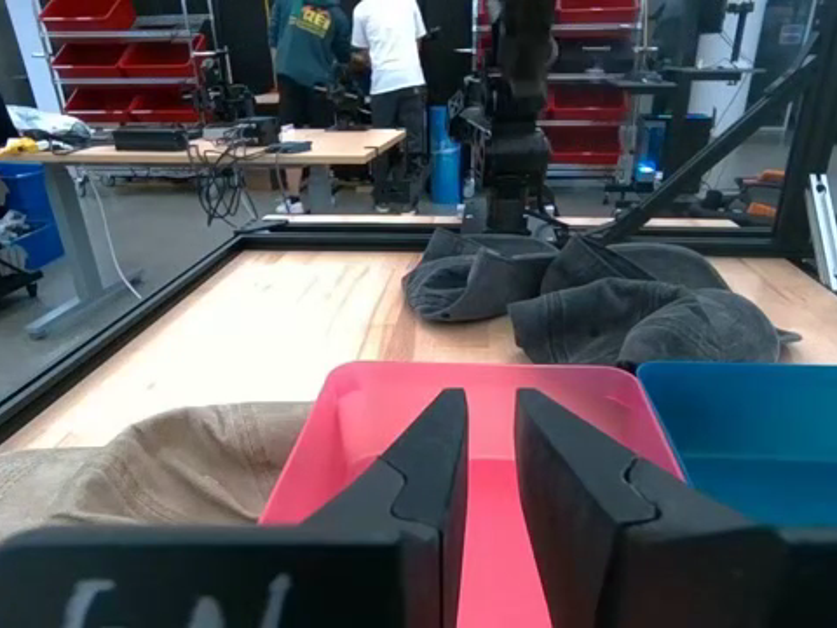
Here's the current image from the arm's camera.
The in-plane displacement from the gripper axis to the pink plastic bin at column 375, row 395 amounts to 5.3 centimetres left and 11.5 centimetres down.
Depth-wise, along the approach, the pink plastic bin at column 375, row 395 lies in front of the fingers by 23.0 centimetres.
